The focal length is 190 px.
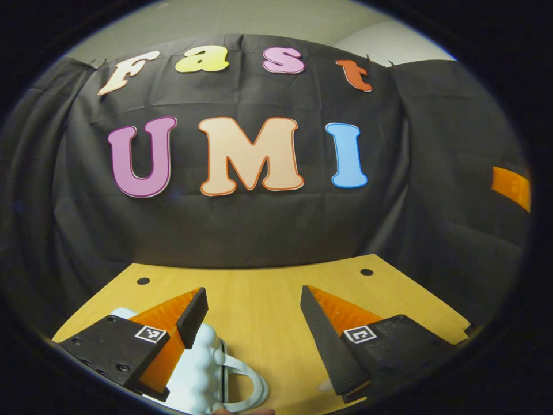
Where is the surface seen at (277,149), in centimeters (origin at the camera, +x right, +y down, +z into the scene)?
(0.8, -21.7, 58.3)

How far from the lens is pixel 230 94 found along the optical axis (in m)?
0.504

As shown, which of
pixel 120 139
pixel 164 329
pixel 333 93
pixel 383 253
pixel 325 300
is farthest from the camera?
pixel 383 253

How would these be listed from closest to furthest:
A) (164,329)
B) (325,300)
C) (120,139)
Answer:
1. (164,329)
2. (325,300)
3. (120,139)

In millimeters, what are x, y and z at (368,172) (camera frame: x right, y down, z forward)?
(378, -162, 669)

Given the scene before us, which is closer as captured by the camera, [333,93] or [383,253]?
[333,93]

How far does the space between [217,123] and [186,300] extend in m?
0.578

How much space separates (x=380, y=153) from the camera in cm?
66.0

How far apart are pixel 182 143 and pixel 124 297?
0.615 m

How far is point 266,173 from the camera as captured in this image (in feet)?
1.966

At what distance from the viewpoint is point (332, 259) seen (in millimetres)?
738

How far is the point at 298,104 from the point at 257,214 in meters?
0.477

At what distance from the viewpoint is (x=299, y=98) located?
0.560 metres

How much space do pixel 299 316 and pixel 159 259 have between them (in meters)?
0.586

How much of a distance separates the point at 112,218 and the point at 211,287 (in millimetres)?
521

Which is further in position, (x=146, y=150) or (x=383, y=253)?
(x=383, y=253)

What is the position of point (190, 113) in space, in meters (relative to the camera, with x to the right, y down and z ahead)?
(-0.273, -0.359, 0.491)

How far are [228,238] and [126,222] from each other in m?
0.428

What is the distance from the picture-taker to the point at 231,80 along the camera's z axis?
0.490 m

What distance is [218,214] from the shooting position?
1.970 feet

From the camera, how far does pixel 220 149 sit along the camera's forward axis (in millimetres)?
545

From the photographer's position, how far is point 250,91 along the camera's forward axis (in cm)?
52.0

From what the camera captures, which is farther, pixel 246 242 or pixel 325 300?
pixel 246 242
